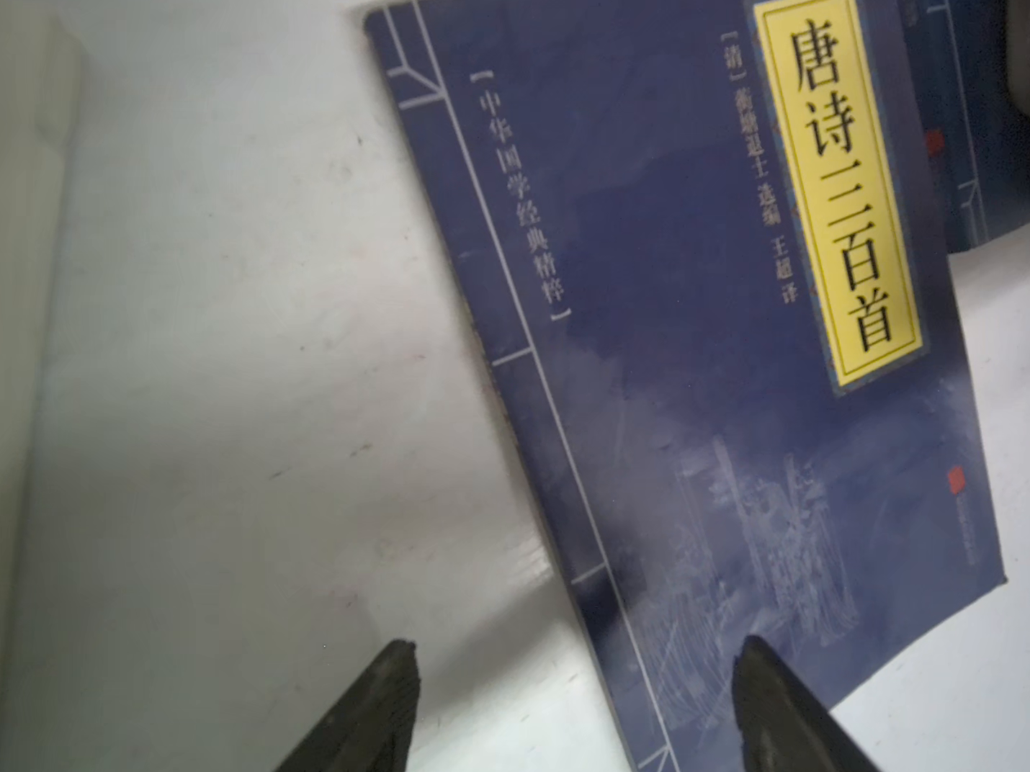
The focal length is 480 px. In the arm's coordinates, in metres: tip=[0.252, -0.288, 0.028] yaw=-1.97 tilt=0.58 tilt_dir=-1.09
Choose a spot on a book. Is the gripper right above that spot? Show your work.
Book: pixel (704, 381)
Where the gripper would land: (543, 605)
Gap right in the picture ≈ 0.043 m
Gap up in the picture ≈ 0.051 m
Picture right, in the arm's axes = (cos(yaw), sin(yaw)) = (cos(-1.97), sin(-1.97)) = (-0.389, -0.921)
Picture up, in the arm's axes = (-sin(yaw), cos(yaw)) = (0.921, -0.389)
Move = gap right × picture right + gap up × picture up = 0.043 × (-0.389, -0.921) + 0.051 × (0.921, -0.389) = (0.030, -0.059) m
New position = tip + move = (0.252, -0.288) + (0.030, -0.059) = (0.282, -0.347) m
Length of the move = √(0.030² + (-0.059)²) = 0.066 m
Lined up (within 0.02 m)? 0.066 ≥ 0.02, so no
